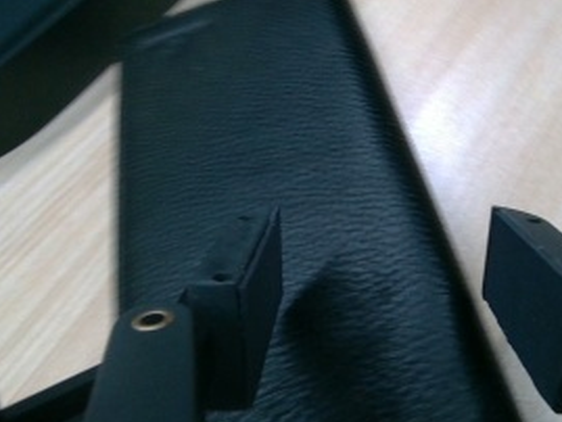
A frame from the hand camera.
Looking at the point at (5, 280) and the wallet seen at (285, 174), what sits nearer the lens is the wallet seen at (285, 174).
Measured from the camera, the point at (138, 55) is 7.5 inches away.
The camera sees the point at (143, 354) at a depth of 2.4 inches.
The z-distance from the camera to the point at (245, 389) is 2.9 inches.
The camera sees the point at (159, 207) at a depth of 5.5 inches.
Relative to the camera, the point at (287, 416) sits at a depth of 3.6 inches.
The actual distance between the wallet seen at (285, 174) and the point at (143, 354) is close to 2.9 inches.
